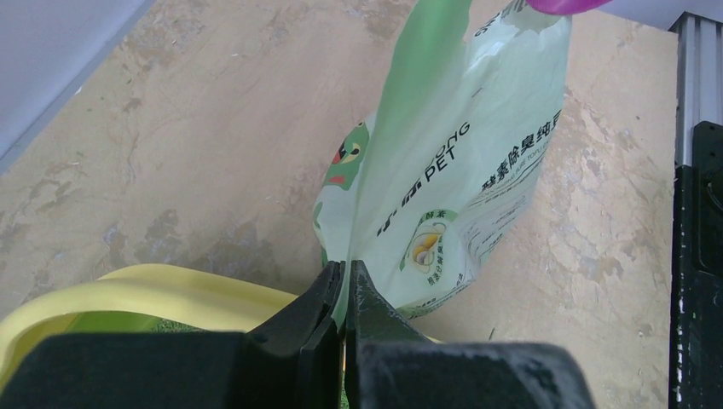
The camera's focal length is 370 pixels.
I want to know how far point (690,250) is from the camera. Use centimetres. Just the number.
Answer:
39.4
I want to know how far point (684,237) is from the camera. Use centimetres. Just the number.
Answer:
39.8
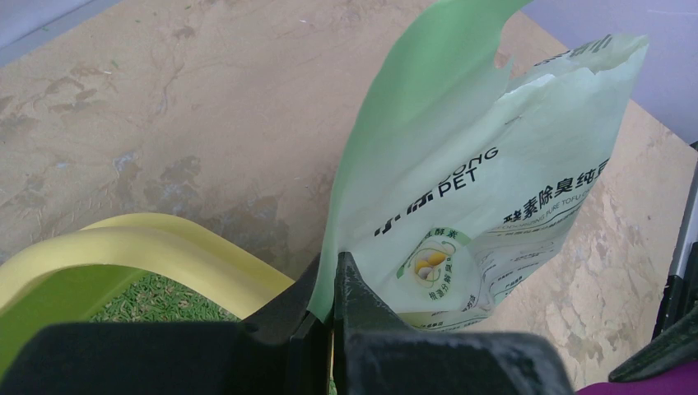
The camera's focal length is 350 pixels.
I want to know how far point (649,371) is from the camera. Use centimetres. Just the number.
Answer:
12.5
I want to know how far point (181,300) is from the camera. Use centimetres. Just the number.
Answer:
29.0
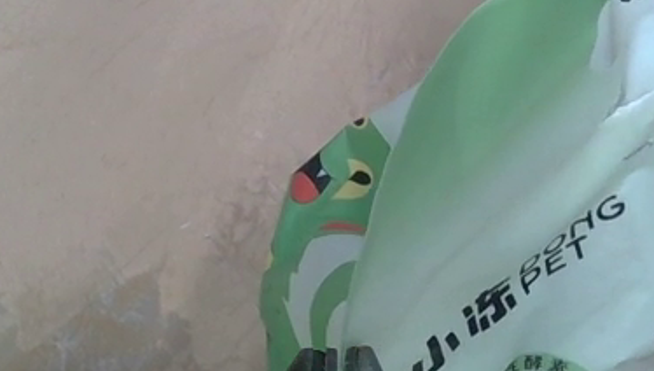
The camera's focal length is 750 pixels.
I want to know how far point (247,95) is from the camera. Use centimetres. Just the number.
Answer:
42.5
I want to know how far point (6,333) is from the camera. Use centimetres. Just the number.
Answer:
36.6
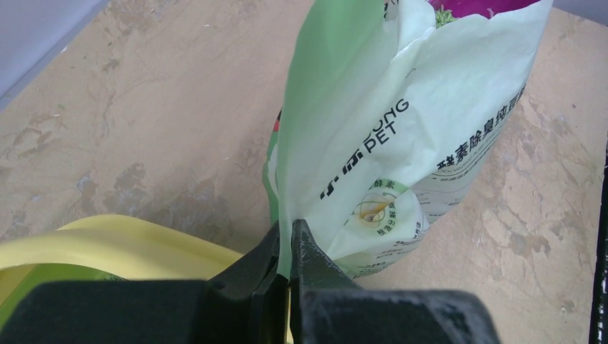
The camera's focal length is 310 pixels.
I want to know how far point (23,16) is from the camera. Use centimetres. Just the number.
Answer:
37.0
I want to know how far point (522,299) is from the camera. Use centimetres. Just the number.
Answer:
32.5
